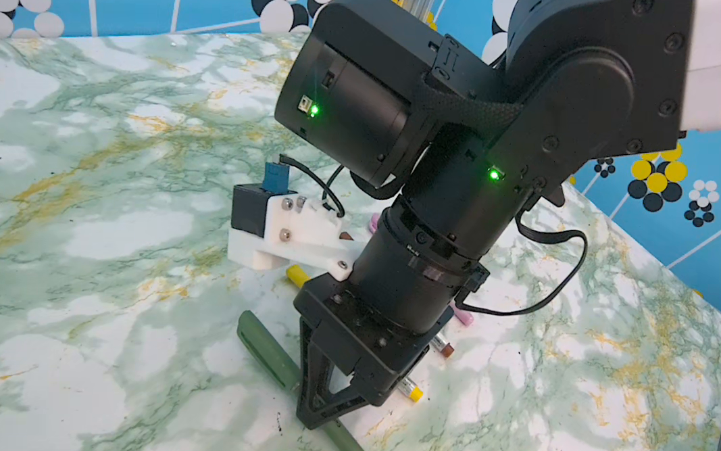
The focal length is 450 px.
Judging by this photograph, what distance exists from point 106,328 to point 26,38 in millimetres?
314

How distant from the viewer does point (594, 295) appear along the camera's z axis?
19.35 inches

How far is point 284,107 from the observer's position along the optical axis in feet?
0.705

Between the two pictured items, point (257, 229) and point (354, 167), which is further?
point (257, 229)

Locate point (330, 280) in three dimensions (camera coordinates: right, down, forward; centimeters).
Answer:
(-1.4, 2.8, 25.0)

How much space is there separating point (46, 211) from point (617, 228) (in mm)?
644

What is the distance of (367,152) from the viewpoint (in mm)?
211

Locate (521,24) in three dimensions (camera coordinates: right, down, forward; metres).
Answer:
(0.064, -0.073, 0.175)

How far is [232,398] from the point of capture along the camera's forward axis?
302mm

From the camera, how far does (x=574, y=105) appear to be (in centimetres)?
15.9

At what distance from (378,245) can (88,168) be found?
0.917ft

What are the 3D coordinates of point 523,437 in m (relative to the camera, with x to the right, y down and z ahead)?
(0.132, 0.159, 0.342)

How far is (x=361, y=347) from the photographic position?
0.222m

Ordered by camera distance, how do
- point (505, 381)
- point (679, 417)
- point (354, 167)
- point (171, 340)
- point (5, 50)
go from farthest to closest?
point (5, 50)
point (679, 417)
point (505, 381)
point (171, 340)
point (354, 167)

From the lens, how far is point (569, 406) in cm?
37.3

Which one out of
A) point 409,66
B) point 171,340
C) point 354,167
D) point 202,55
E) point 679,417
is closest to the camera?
point 409,66

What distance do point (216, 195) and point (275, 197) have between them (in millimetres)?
160

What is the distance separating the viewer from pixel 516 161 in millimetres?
178

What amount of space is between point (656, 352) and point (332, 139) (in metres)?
0.451

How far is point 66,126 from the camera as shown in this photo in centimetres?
41.9

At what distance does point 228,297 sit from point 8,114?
230 millimetres

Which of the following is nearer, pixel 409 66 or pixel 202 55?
pixel 409 66
